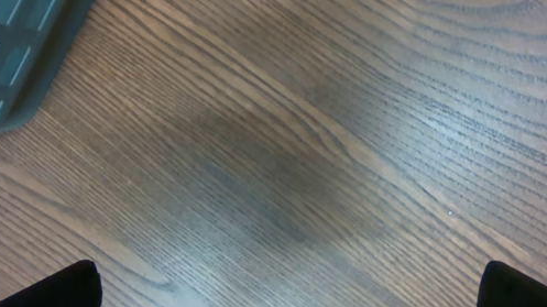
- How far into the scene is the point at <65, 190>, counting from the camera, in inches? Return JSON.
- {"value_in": 10.4}
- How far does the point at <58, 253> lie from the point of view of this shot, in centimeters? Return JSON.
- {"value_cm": 27.2}
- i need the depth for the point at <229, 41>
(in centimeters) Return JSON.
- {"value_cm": 23.3}
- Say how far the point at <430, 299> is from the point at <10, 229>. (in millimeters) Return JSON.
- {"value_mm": 311}
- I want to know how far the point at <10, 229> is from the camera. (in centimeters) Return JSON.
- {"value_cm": 27.5}
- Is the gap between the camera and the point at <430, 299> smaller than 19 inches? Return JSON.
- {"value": true}
